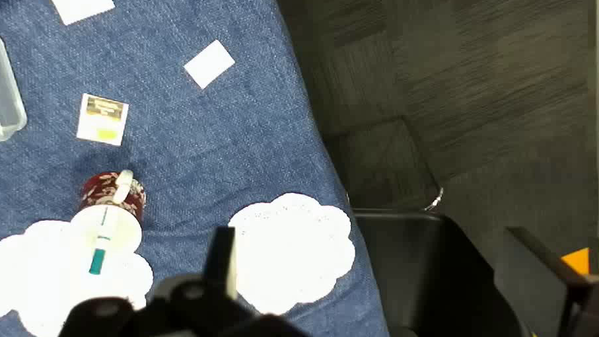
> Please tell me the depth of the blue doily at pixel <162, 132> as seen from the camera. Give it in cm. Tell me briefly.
There isn't a blue doily in this view.
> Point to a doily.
<297, 256>
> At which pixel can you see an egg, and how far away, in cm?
I don't see the egg anywhere in the frame.
